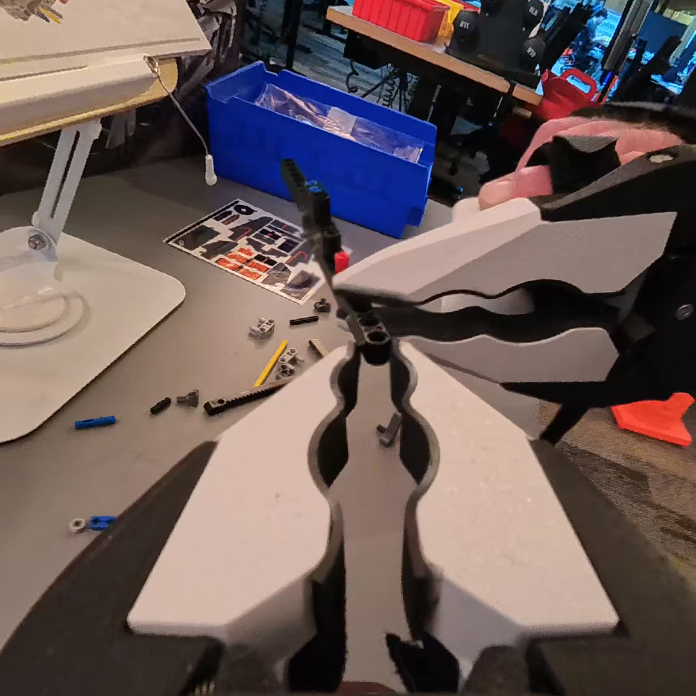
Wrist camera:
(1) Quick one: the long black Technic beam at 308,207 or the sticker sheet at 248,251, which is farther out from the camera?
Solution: the sticker sheet
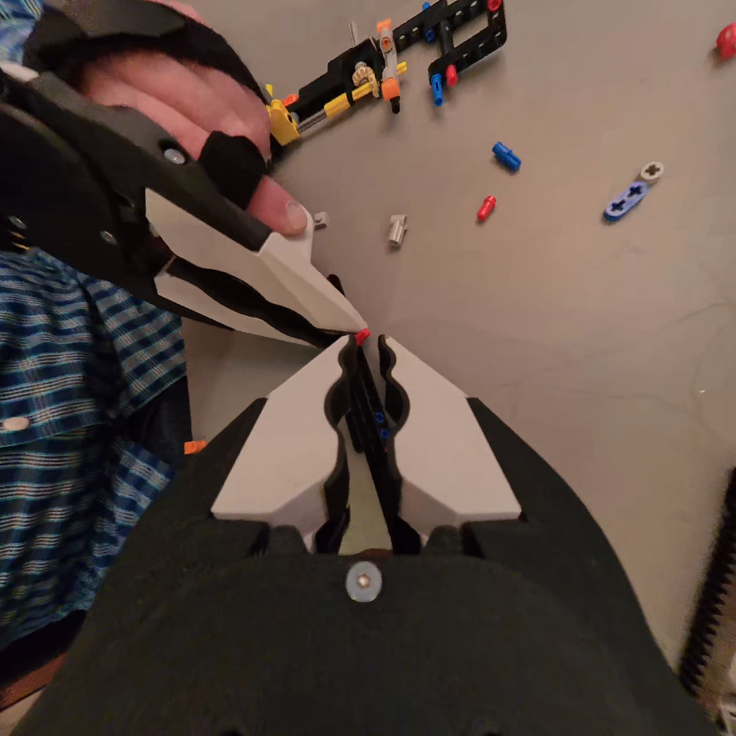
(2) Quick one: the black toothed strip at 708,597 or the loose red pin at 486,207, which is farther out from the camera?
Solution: the loose red pin
